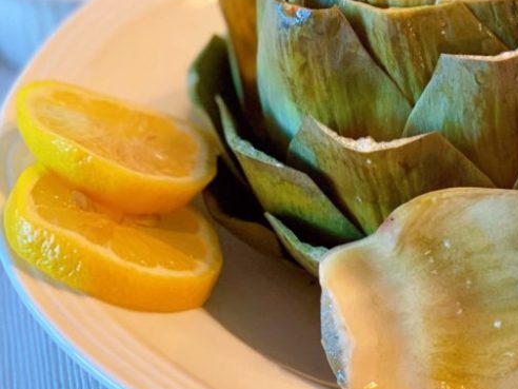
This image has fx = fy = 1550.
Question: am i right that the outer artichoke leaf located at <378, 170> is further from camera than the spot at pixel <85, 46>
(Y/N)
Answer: N

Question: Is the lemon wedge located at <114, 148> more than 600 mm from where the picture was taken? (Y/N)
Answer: N

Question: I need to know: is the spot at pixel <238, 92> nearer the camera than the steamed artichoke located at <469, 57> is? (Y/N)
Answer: N

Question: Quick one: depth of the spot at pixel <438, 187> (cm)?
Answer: Estimated at 32.2 cm.

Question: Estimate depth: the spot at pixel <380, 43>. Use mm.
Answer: 325 mm, roughly.

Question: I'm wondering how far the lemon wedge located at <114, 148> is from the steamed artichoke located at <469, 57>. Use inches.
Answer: Roughly 3.5 in in a straight line.

